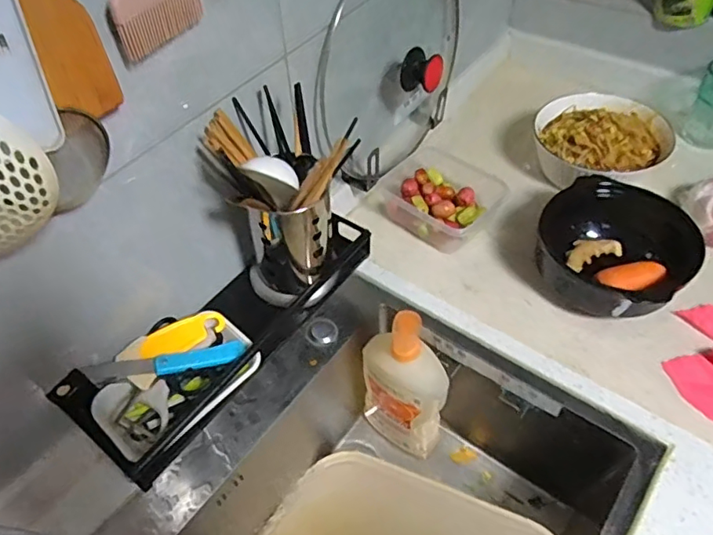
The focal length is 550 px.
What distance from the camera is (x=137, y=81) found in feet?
1.518

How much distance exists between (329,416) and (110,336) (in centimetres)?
40.1

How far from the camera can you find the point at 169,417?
0.583 metres

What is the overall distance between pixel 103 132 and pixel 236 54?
0.566ft

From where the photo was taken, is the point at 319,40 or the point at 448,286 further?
the point at 448,286

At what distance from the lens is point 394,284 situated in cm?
78.2

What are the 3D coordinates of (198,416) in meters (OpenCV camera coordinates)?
(-0.171, 0.161, 0.586)

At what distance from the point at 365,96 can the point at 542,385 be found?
0.452m

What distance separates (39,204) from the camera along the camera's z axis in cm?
38.2

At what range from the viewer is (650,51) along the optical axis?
0.953 m

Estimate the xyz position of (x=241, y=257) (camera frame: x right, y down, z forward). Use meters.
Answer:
(-0.150, -0.013, 0.704)

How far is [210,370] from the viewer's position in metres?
0.609

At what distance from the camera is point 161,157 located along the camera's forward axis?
1.743 ft

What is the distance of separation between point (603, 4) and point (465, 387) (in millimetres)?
696

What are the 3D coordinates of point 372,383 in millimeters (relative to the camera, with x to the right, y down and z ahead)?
(21, 159, 753)

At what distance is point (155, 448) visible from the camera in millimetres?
557

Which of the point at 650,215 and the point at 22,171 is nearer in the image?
the point at 22,171

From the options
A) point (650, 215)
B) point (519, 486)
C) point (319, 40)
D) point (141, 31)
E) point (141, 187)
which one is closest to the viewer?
point (141, 31)

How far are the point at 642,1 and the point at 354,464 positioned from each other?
87.1 centimetres

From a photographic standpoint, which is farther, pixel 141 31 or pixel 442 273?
pixel 442 273

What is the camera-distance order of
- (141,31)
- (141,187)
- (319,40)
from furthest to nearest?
(319,40) → (141,187) → (141,31)

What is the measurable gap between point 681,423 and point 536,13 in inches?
29.05

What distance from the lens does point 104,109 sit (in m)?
0.440
